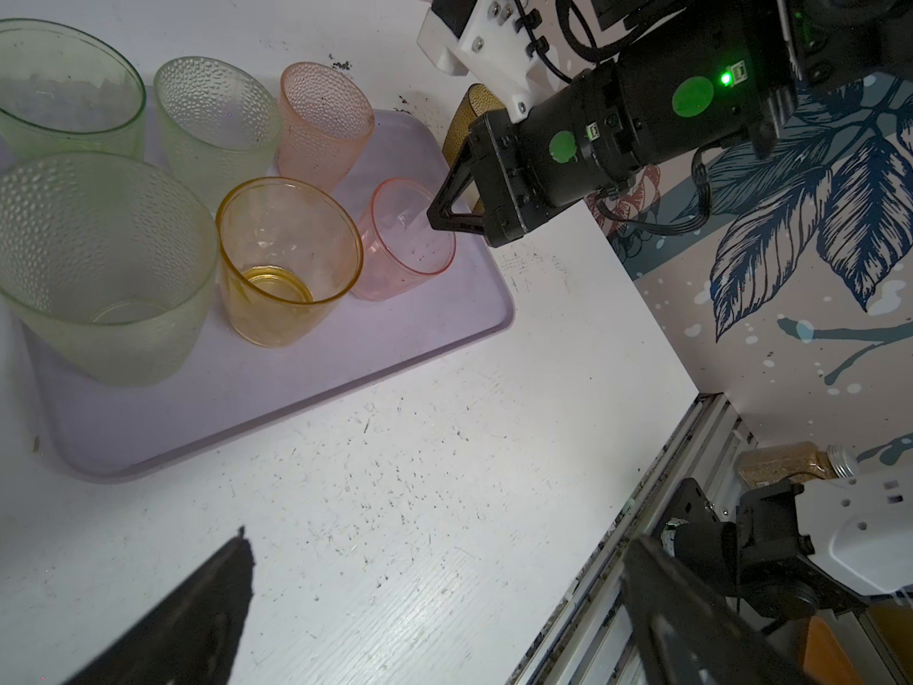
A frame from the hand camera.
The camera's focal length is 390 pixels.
### Suppose a robot must pull the lavender plastic tray at 117,431, not push it, so it ends up further off-centre in the image. Which side of the lavender plastic tray at 117,431 should the gripper hold, right or left?
left

### If only the right half of the picture were blacked out, would the amber tumbler at 304,277 be mostly blacked out too?
no

